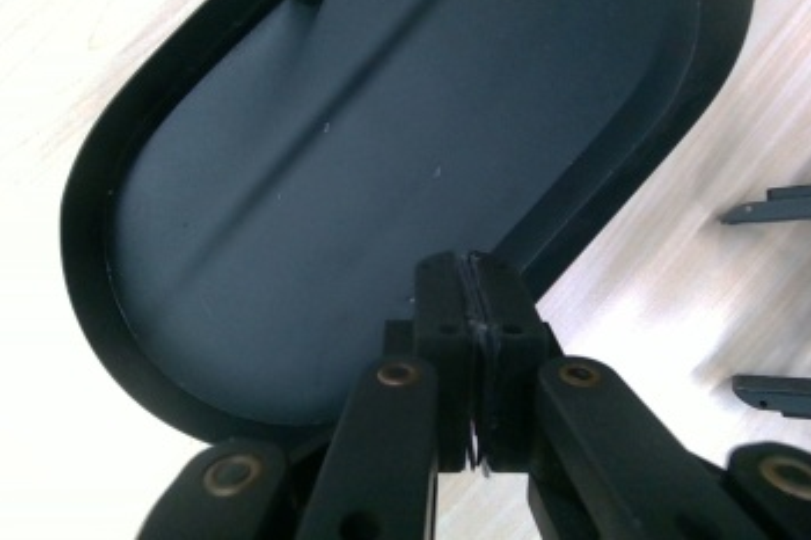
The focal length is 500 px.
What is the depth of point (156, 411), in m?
0.18
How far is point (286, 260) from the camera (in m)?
0.20
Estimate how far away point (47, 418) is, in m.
0.19
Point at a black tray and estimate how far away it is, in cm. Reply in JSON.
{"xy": [353, 135], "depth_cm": 20.4}
